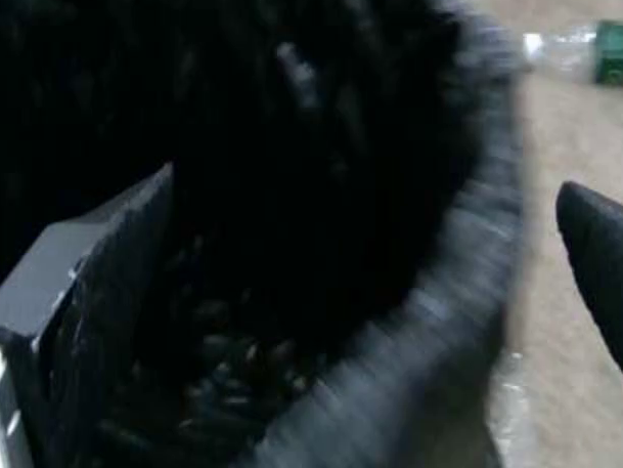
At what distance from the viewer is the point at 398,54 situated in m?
0.206

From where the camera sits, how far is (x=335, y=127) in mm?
253

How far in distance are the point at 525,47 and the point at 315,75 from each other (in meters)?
0.565

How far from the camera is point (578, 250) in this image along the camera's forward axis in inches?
4.13

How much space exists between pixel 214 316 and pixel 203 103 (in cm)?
12.0

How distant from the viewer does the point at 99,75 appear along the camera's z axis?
0.267 meters

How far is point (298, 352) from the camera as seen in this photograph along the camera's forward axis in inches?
13.53

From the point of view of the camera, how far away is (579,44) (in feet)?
2.208

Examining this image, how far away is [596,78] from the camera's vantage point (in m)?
0.674

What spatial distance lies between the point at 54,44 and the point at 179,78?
6.3cm

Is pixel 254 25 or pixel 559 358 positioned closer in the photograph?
pixel 254 25

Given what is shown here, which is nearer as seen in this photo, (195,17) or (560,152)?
(195,17)

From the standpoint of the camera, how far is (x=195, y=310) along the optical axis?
34.7 cm

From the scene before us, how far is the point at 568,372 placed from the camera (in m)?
0.418

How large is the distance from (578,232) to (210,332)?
283 millimetres

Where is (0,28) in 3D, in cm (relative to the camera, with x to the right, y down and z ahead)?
(-15.0, -7.4, 23.8)

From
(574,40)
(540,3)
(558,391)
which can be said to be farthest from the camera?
(540,3)

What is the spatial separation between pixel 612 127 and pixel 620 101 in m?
0.058

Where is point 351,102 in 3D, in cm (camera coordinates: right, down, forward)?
(1.9, -4.8, 23.9)

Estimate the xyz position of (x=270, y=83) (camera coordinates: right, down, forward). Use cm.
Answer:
(-2.2, -6.0, 26.1)

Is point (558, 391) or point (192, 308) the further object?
point (558, 391)

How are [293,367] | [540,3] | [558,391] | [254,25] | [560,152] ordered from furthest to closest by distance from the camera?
1. [540,3]
2. [560,152]
3. [558,391]
4. [293,367]
5. [254,25]

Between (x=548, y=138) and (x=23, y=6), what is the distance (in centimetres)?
58.0
